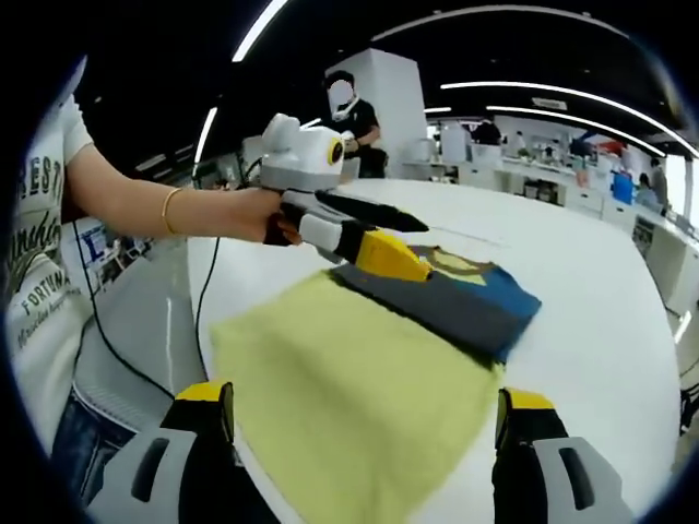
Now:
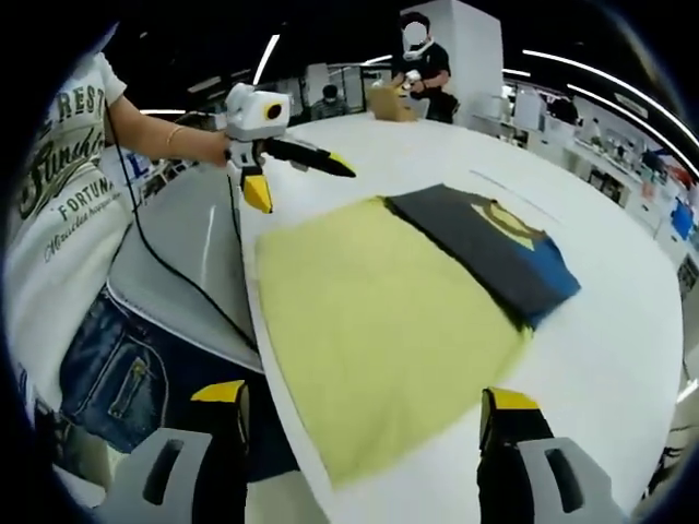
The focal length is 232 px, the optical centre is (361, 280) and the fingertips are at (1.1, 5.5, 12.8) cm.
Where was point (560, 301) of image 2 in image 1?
[524, 325]
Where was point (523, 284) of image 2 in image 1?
[481, 321]
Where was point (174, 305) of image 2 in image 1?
[142, 409]
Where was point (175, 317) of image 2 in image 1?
[145, 421]
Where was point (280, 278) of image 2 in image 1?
[241, 368]
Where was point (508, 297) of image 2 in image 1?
[469, 339]
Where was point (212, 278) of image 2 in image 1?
[177, 375]
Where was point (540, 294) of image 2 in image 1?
[501, 325]
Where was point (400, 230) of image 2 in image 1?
[348, 301]
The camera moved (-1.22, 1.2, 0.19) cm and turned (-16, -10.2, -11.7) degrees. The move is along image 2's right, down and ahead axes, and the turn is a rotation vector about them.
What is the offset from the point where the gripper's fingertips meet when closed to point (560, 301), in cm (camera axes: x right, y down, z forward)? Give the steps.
Same point in image 1: (524, 325)
Lens distortion: too large to triangulate
Depth ~ 21.2 cm
Right of the camera ~ 25.3 cm
Down from the camera ~ 2.6 cm
From the fingertips = (right, down, depth) - fingertips = (25.3, 2.6, 21.2) - (1.1, 5.5, 12.8) = (24.2, -2.9, 8.4) cm
Between the fingers? no
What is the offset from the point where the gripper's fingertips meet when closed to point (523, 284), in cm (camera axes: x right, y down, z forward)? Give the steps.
Same point in image 1: (481, 321)
Lens distortion: too large to triangulate
Depth ~ 23.7 cm
Right of the camera ~ 20.2 cm
Down from the camera ~ 0.4 cm
From the fingertips = (right, down, depth) - fingertips = (20.2, 0.4, 23.7) - (1.1, 5.5, 12.8) = (19.1, -5.1, 10.9) cm
Between the fingers? no
